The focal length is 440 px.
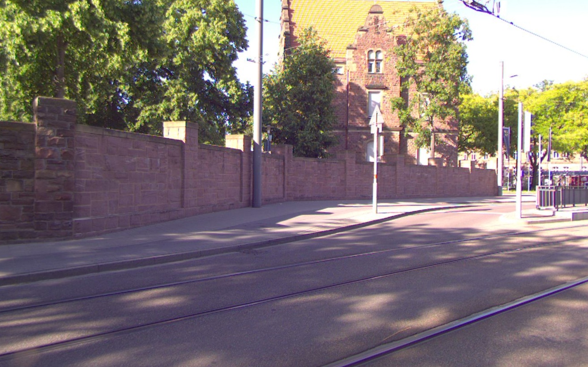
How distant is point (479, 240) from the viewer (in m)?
10.9

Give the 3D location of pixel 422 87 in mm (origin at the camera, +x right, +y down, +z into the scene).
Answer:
(12771, -9271, 45142)

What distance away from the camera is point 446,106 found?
150ft

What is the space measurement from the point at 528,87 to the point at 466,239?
56.5 metres

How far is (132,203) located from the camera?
1062 centimetres

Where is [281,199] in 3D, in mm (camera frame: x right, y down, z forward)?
(-554, 703, 19631)

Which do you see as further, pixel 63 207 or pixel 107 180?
pixel 107 180

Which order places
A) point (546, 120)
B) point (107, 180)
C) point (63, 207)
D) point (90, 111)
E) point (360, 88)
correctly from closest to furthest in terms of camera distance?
point (63, 207), point (107, 180), point (90, 111), point (360, 88), point (546, 120)

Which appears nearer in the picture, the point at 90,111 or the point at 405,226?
the point at 405,226

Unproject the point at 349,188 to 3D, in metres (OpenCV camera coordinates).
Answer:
(3.05, 0.27, 24.86)

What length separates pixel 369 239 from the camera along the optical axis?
34.2ft

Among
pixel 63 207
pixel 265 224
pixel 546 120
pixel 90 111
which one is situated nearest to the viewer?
pixel 63 207

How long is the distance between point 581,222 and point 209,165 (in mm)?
12618

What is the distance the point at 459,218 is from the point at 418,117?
2455 cm

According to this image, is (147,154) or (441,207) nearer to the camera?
(147,154)

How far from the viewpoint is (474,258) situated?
8.38m

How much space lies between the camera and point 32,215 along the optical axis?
27.5 ft

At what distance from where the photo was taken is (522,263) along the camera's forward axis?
8.03 metres

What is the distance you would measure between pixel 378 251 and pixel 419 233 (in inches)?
130

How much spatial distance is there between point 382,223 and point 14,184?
10.00 meters

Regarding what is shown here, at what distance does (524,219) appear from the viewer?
15887 mm

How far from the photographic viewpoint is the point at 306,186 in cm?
2256

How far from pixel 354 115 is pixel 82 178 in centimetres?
3689
